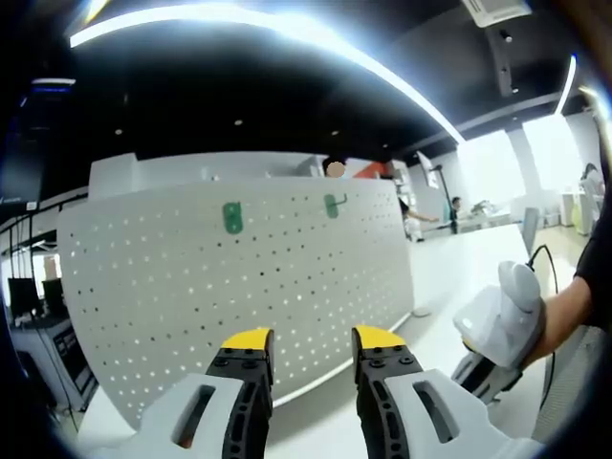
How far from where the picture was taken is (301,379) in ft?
0.940

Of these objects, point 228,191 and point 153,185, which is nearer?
point 228,191

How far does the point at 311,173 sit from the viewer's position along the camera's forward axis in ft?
9.523

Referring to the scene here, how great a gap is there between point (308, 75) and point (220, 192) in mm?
2469

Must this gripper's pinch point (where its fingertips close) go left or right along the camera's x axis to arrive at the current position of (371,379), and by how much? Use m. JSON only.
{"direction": "right", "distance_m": 0.025}

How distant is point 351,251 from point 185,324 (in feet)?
1.012

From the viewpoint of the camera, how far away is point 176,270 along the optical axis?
0.216 meters

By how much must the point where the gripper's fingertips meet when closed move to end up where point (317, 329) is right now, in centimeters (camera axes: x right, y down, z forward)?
(1.6, 11.1, 19.4)

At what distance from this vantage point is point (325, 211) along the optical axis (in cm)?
36.2

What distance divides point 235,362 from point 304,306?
255 millimetres

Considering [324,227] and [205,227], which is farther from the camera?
[324,227]

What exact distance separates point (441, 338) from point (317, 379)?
26.7 cm

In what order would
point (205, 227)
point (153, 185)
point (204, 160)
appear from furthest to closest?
point (204, 160), point (153, 185), point (205, 227)

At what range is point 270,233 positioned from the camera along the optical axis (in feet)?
0.976

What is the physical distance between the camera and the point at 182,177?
7.422ft

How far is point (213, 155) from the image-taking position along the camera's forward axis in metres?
2.528

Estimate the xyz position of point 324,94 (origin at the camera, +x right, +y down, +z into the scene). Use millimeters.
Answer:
(197, -1889, 2271)

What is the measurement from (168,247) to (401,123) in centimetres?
421.5

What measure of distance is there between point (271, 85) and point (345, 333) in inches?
100.56

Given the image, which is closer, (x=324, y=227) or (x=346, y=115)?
(x=324, y=227)

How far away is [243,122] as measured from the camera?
2.333 meters

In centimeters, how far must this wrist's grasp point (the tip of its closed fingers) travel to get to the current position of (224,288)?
16.9

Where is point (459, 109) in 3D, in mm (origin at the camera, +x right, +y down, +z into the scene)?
(2949, -2461, 2615)

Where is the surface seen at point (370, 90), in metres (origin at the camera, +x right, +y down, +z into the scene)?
(0.879, -2.091, 2.322)

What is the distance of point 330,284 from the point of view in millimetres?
346

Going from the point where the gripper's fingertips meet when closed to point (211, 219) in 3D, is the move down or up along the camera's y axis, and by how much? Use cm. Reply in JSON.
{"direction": "up", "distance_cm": 7.0}

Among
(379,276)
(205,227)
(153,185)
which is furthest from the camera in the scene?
(153,185)
